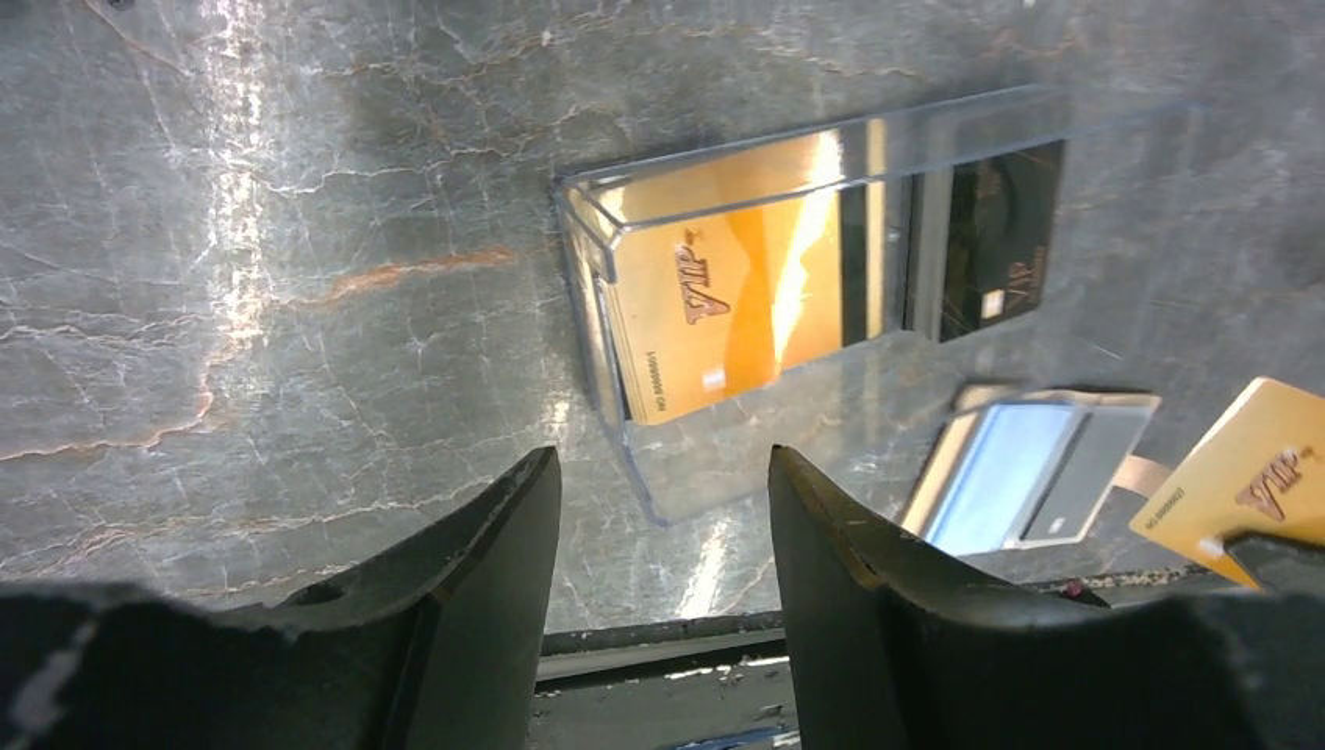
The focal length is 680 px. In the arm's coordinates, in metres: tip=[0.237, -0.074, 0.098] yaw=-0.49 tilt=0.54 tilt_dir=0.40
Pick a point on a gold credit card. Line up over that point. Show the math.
Gold credit card: at (742, 296)
Where the gripper would land: (566, 311)
Offset right in the picture ≈ 0.060 m
Offset up in the picture ≈ 0.002 m
Picture right, in the arm's axes = (cos(yaw), sin(yaw)) = (cos(-0.49), sin(-0.49)) = (0.882, -0.471)
Picture up, in the arm's axes = (-sin(yaw), cos(yaw)) = (0.471, 0.882)
Move = offset right * picture right + offset up * picture up = 0.060 * (0.882, -0.471) + 0.002 * (0.471, 0.882) = (0.054, -0.026) m
New position = tip + move = (0.237, -0.074) + (0.054, -0.026) = (0.291, -0.100) m
Distance to move = sqrt(0.054^2 + (-0.026)^2) = 0.060 m
Lined up already (within 0.02 m)? 0.060 >= 0.02, so no
